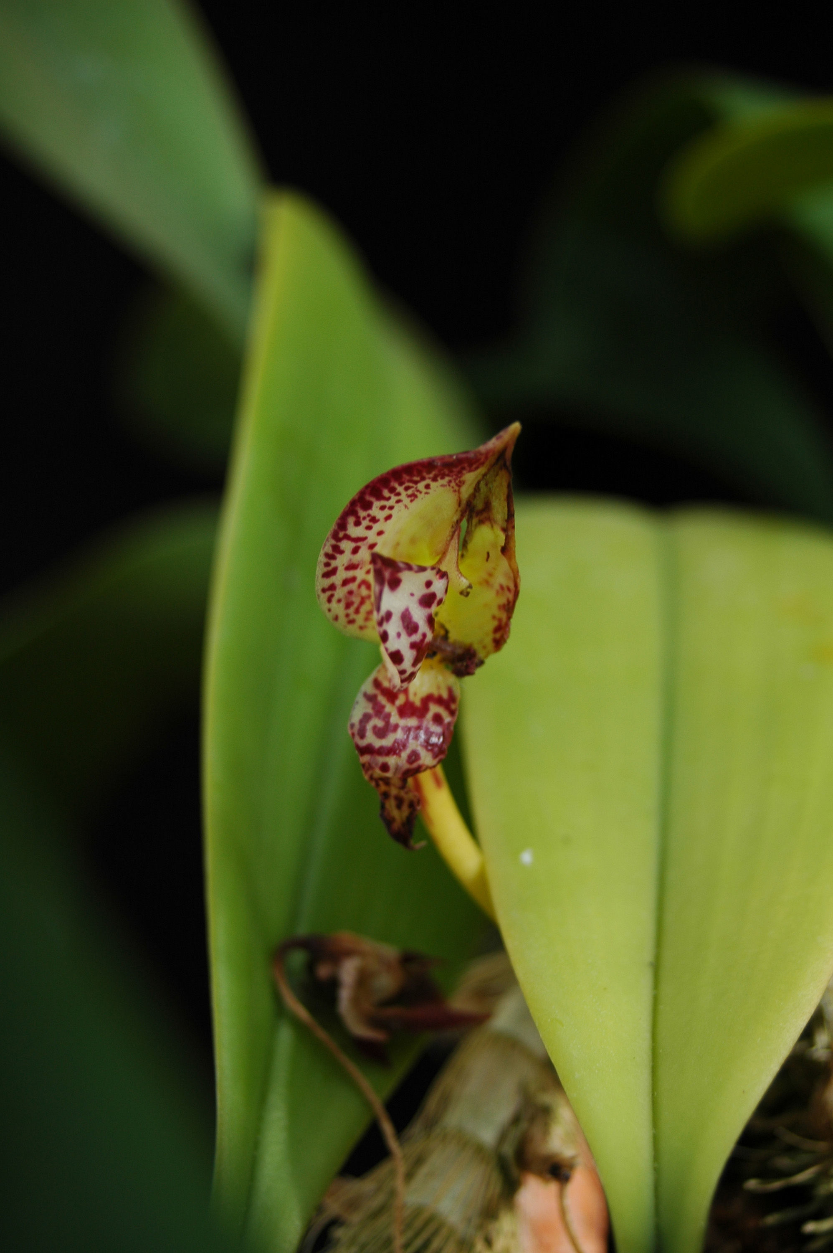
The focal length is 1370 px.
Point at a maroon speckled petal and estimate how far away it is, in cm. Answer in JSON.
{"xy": [431, 539], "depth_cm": 12.0}
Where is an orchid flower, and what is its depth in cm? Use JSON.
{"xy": [421, 607], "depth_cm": 11.7}
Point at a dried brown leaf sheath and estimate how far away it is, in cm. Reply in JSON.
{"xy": [381, 989], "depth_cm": 13.3}
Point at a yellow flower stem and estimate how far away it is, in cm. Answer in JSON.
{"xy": [452, 836], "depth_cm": 13.2}
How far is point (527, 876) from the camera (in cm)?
12.9
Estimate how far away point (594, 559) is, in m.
0.17
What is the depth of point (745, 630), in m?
0.16
